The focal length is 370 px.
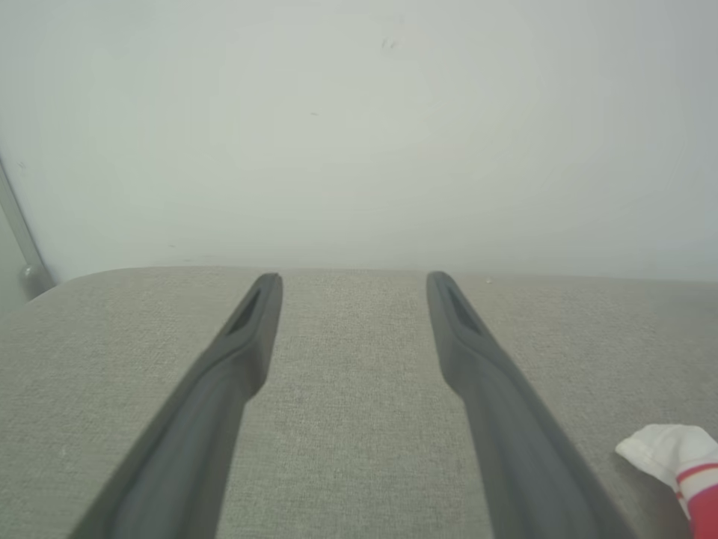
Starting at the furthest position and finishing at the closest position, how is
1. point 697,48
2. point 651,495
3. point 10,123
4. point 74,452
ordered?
point 10,123, point 697,48, point 74,452, point 651,495

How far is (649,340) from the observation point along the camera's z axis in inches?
12.34

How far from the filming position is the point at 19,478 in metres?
0.211

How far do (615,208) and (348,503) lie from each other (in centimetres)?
59.9

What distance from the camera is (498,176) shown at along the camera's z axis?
1.828 ft

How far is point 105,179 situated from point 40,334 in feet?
1.234

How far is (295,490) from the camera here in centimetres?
20.5

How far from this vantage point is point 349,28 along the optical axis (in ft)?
1.581

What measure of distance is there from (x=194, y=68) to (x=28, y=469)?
0.516 m

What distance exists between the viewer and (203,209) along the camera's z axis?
24.70 inches

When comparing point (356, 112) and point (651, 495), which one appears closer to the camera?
point (651, 495)

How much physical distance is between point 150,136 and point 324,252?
33.3 cm

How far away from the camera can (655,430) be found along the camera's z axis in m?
0.208

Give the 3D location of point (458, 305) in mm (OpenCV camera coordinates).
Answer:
(25, 9, 91)

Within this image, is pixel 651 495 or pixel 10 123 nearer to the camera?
pixel 651 495

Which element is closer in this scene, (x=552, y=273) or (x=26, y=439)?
(x=26, y=439)

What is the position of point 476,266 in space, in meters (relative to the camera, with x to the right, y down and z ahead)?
(0.205, -0.005, 0.633)

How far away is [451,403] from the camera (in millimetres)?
255

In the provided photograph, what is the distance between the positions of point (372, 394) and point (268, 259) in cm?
44.8

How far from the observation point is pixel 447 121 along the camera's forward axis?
1.728 feet

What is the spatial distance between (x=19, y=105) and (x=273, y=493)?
731 millimetres

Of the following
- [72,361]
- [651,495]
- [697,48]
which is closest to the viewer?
[651,495]

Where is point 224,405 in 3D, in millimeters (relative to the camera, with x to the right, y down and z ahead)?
(-25, 25, 70)
